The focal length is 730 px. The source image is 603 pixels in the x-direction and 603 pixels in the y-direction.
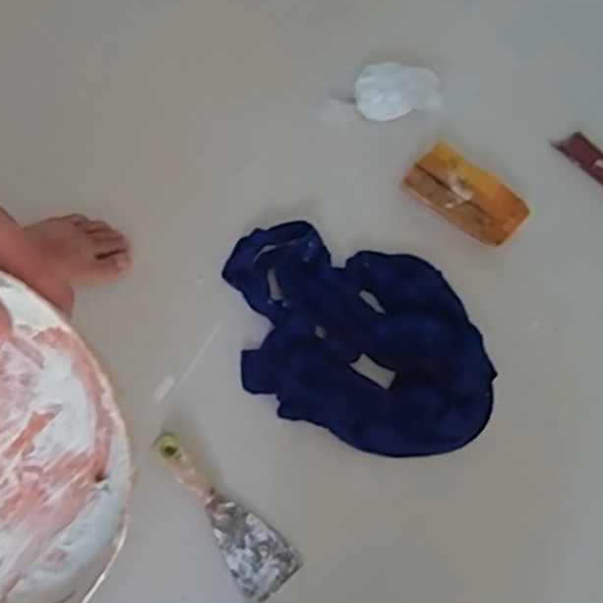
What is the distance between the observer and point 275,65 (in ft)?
5.09

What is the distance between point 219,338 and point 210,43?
34.86 inches

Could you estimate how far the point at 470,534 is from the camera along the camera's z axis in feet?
2.55

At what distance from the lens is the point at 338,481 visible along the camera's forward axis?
82.6cm

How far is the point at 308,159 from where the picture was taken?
1101 millimetres

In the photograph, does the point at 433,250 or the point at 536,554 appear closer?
the point at 536,554

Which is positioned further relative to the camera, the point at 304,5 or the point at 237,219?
the point at 304,5

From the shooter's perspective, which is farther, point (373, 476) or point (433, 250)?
point (433, 250)

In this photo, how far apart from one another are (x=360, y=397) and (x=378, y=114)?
0.45 m

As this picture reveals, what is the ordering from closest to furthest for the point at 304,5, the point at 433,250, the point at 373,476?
the point at 373,476
the point at 433,250
the point at 304,5

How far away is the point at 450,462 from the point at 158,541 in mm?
333

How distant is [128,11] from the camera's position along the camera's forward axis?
5.262 ft

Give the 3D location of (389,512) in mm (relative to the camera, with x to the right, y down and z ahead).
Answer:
(97, 233, 802)

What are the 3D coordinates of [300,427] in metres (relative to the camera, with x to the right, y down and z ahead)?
(-0.001, 0.149, 0.861)

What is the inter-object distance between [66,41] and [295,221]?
39.92 inches

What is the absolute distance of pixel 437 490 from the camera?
0.81 m

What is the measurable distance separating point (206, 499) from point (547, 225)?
0.66m

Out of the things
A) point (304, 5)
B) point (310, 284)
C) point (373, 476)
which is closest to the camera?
point (373, 476)

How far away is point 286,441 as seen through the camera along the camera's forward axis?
0.85m

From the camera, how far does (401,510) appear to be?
2.631ft

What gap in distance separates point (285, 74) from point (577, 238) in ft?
2.51

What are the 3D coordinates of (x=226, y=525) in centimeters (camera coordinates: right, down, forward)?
(-8.2, 24.8, 80.6)

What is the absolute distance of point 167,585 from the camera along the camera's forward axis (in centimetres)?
78.5
